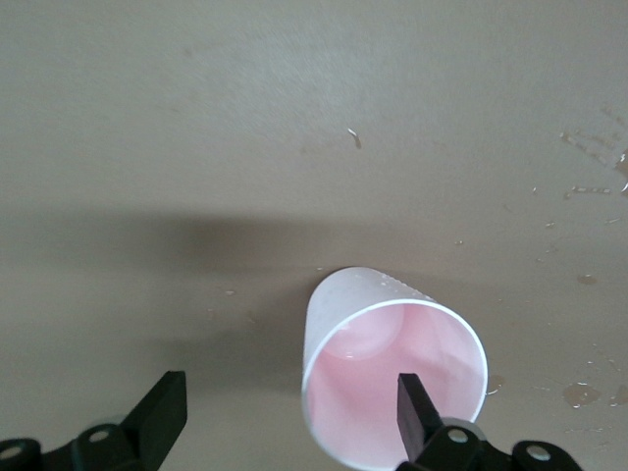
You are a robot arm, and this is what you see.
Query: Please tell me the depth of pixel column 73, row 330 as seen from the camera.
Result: Roughly 20.8 centimeters.
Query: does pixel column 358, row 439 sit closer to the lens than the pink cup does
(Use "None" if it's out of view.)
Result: Yes.
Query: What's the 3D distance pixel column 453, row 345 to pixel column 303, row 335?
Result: Roughly 9.0 centimeters.
